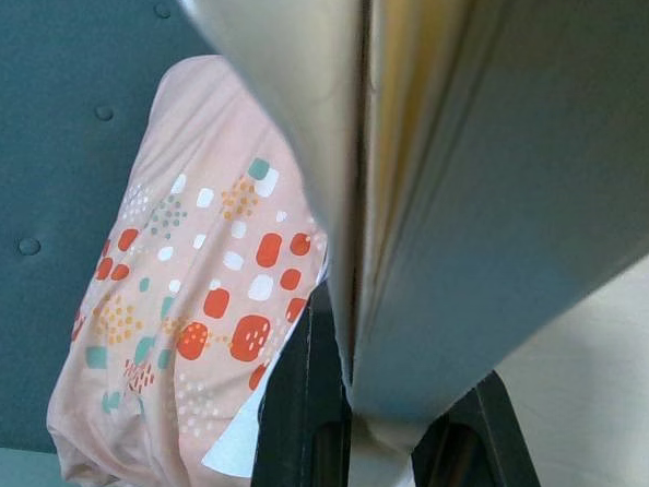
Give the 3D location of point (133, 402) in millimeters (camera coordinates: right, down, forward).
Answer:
(-182, 152, 423)

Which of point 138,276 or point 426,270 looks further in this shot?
point 138,276

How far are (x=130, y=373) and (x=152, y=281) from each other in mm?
94

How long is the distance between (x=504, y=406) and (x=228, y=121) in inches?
19.70

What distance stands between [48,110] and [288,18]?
26.13 inches

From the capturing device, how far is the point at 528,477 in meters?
0.061

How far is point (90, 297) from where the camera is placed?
506 mm

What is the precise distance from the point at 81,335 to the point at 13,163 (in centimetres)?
25.1

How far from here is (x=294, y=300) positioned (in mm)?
440

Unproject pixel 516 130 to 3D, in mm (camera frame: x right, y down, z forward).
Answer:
(20, -12, 45)

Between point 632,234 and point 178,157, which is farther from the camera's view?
point 178,157

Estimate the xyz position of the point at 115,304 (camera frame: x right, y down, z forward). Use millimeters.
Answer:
(-221, 64, 466)

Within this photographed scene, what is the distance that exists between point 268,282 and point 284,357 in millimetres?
378

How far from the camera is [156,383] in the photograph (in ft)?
1.338

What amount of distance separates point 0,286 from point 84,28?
0.374 m

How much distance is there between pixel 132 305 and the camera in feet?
1.514

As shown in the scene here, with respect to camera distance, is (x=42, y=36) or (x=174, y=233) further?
(x=42, y=36)

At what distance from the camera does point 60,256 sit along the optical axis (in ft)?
1.869

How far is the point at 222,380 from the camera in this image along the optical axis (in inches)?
16.42

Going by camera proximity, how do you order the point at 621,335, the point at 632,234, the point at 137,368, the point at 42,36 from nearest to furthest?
1. the point at 632,234
2. the point at 621,335
3. the point at 137,368
4. the point at 42,36

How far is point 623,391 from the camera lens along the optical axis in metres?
0.252

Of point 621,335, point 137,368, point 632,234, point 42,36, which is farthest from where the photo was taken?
point 42,36

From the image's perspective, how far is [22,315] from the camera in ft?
1.762
